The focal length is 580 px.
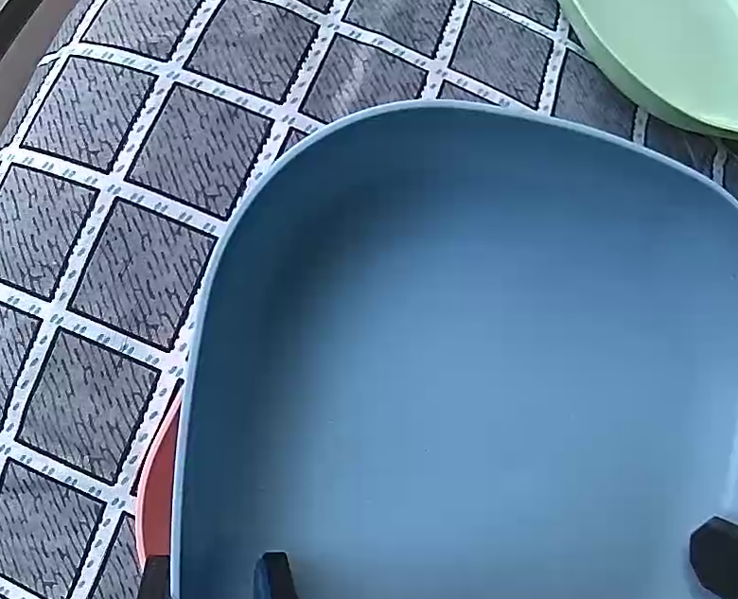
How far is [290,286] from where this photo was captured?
0.115 metres

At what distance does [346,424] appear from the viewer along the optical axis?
0.125m

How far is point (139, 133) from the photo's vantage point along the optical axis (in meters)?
0.164

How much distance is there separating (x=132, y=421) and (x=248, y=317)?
0.221ft

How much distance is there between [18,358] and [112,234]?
46mm

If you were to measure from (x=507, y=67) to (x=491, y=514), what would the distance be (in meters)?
0.142

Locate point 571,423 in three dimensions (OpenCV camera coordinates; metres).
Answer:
(0.051, 0.028, 0.137)

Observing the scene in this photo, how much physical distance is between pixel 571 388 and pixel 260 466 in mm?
77

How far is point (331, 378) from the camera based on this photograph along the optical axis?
0.407 ft

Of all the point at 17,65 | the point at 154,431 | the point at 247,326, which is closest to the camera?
the point at 247,326

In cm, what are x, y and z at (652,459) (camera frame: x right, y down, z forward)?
(7.7, 3.6, 13.7)

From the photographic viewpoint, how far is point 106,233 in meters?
0.158

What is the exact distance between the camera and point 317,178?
0.103 m

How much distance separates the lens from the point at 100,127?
0.536ft

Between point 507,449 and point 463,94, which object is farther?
point 463,94

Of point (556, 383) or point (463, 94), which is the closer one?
point (556, 383)

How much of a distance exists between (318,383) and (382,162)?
0.158ft

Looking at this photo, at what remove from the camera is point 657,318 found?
132 millimetres

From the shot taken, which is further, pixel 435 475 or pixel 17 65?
pixel 17 65

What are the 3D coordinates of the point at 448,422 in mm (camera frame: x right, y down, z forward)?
(18, 27, 130)

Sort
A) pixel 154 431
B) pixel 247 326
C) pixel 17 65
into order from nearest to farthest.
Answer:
1. pixel 247 326
2. pixel 154 431
3. pixel 17 65

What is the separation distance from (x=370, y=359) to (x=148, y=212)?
0.082 metres

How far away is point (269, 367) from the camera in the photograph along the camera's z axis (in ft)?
0.381
